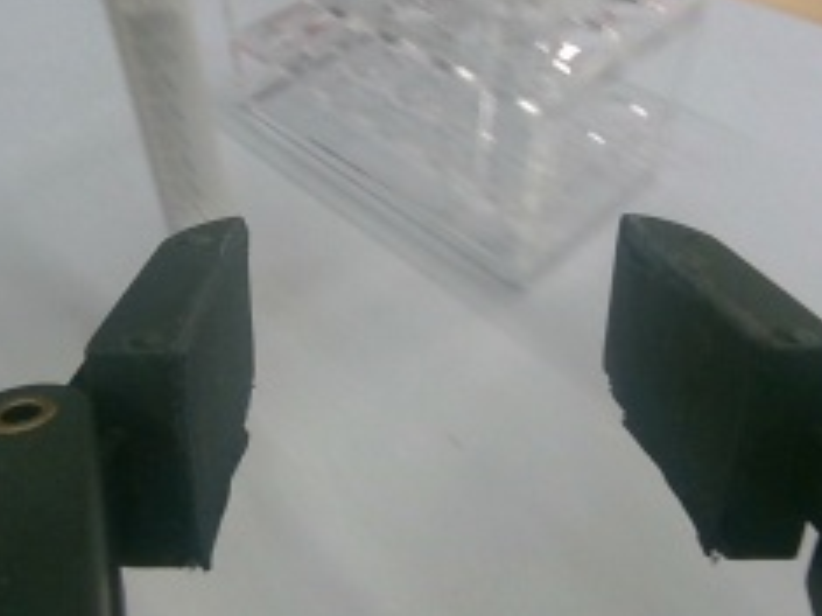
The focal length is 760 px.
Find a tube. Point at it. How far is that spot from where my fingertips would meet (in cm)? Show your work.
Where the fingertips would meet: at (437, 327), depth: about 11.2 cm
Tube: at (152, 75), depth: about 15.6 cm
Ahead = object depth - fingertip depth = 15.6 - 11.2 = 4.4 cm
Right of the fingertips: about -5.5 cm
Down from the fingertips: about -4.9 cm
Distance = sqrt(ahead^2 + right^2 + down^2) = sqrt(4.4^2 + (-5.5)^2 + (-4.9)^2) = 8.6 cm
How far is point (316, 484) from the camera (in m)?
0.208
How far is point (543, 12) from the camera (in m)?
0.235
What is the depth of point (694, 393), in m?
0.085
